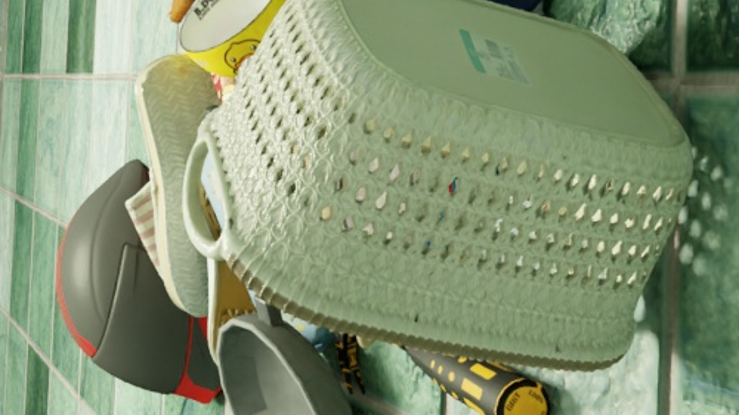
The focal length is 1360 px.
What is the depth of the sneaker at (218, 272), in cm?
128.0
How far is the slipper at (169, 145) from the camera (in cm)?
131.2
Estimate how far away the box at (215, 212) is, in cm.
117.6
